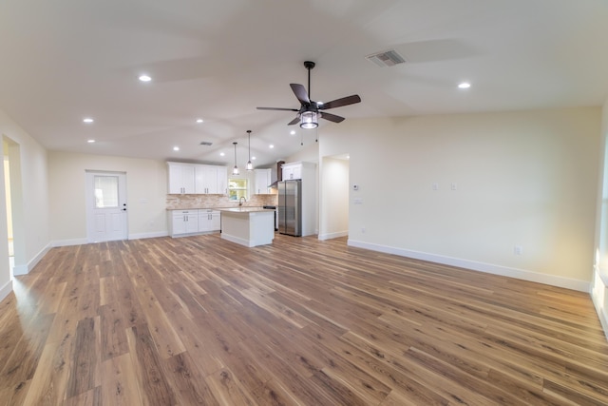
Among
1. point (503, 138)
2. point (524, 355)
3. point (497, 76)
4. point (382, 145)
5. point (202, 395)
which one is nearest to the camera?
point (202, 395)

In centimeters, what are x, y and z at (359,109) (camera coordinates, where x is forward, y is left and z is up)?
(497, -111, 186)

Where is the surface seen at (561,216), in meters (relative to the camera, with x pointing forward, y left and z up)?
(3.59, -3.72, -0.19)

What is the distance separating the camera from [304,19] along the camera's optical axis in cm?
213

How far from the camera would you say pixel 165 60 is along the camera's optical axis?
2.60 meters

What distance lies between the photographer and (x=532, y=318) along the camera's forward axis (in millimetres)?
2703

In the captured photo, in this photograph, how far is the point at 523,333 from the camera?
240 cm

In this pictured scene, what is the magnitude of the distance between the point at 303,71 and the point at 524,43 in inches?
86.8

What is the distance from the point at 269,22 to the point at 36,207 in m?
6.22

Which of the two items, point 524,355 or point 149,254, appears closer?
point 524,355

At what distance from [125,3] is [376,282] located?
4.00 meters

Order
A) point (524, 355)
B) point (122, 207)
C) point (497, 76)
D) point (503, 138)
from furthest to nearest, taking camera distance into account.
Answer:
point (122, 207)
point (503, 138)
point (497, 76)
point (524, 355)

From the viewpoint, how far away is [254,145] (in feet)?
24.7

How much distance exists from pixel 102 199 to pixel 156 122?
4.01m

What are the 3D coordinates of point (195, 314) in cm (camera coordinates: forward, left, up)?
(275, 120, -123)

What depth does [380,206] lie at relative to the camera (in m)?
5.57

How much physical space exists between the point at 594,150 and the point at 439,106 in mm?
2055

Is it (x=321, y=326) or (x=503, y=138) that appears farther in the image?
(x=503, y=138)

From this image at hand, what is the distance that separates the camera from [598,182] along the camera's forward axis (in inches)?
129

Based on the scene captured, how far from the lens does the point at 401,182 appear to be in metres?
5.23

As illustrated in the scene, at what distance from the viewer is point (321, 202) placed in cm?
699

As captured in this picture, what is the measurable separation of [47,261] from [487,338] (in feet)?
23.8

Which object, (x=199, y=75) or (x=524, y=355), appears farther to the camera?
(x=199, y=75)
